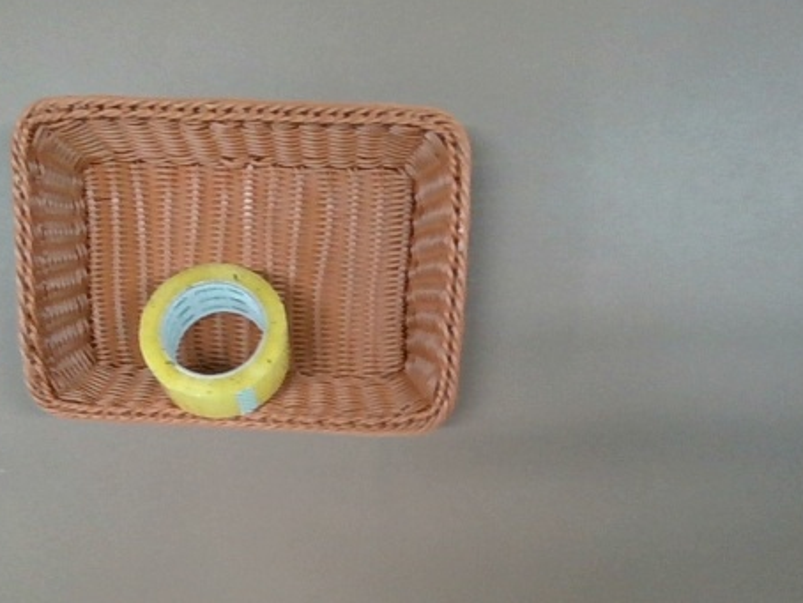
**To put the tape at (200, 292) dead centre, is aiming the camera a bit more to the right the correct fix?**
no

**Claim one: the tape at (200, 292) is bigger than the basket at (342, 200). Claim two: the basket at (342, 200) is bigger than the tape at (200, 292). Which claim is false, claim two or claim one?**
claim one

